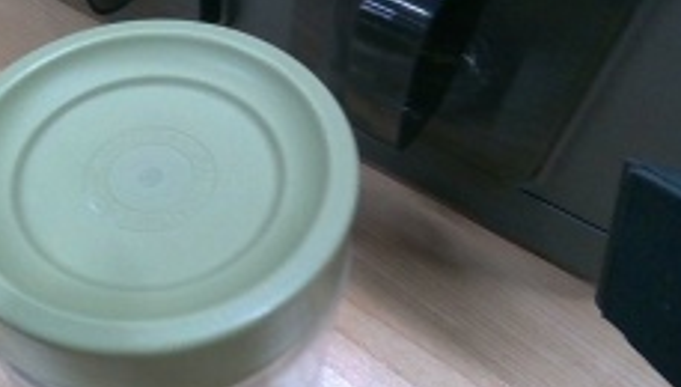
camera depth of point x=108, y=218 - 11 cm
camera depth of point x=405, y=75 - 15 cm
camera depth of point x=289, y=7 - 19 cm
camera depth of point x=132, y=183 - 12 cm
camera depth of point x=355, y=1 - 17 cm
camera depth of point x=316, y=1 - 18 cm
